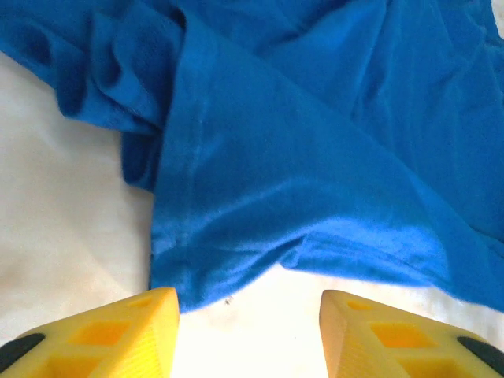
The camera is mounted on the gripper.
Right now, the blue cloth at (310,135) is 117 millimetres from the gripper tips.
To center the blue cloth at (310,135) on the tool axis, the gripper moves 36 millimetres right and 21 millimetres up.
